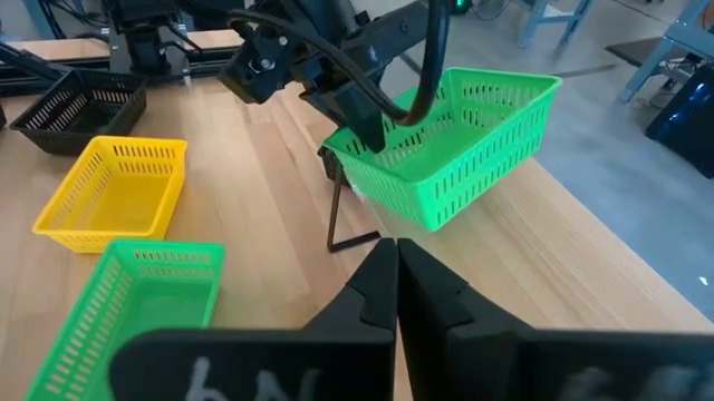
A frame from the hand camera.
What planar move lines the claw up with the green basket seen at (509,99), no forward motion (cm)?
right by 12.8; up by 2.6
What is the Euclidean distance from the gripper fingertips to the thin black post (cm)?
35.9
How much reach is still needed along the approach axis to get level with the green basket seen at (509,99) (cm)?
24.3
